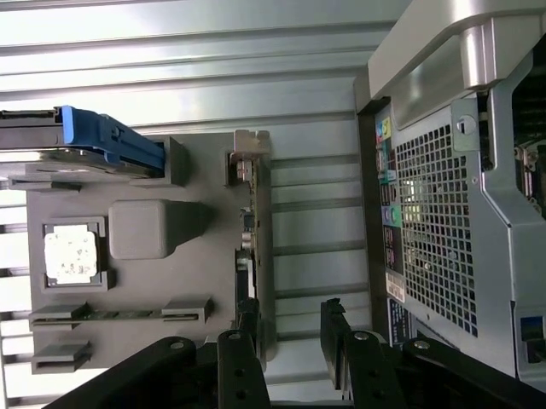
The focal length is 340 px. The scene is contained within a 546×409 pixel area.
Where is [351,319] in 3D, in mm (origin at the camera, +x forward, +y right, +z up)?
(309, 73, -103)

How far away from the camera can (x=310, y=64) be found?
0.305 metres

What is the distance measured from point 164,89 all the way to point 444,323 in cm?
28.9

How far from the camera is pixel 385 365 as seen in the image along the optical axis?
0.087 m

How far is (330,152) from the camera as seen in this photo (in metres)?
0.307

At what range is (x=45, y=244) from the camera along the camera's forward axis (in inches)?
11.11

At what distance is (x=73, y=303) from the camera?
0.971ft

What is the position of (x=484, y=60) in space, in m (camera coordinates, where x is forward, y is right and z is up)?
(0.144, 0.092, 0.065)

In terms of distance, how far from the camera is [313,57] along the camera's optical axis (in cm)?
30.5

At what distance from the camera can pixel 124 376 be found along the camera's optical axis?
0.084 metres

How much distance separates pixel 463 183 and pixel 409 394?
11.5 cm

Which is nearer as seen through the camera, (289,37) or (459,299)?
(459,299)

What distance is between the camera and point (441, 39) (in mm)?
157

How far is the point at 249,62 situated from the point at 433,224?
0.212 m

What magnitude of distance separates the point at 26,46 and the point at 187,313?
285mm

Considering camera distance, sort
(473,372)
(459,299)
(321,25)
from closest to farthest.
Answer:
1. (473,372)
2. (459,299)
3. (321,25)

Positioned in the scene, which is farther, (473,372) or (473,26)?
(473,26)

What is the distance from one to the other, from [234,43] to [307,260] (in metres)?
0.209

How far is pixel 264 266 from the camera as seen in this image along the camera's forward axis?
0.968ft

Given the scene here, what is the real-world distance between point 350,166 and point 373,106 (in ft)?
0.197

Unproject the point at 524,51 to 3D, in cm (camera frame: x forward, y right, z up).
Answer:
(14.1, 10.7, 6.7)

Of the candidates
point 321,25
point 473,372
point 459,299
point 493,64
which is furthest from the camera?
point 321,25

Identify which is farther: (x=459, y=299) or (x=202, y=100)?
(x=202, y=100)
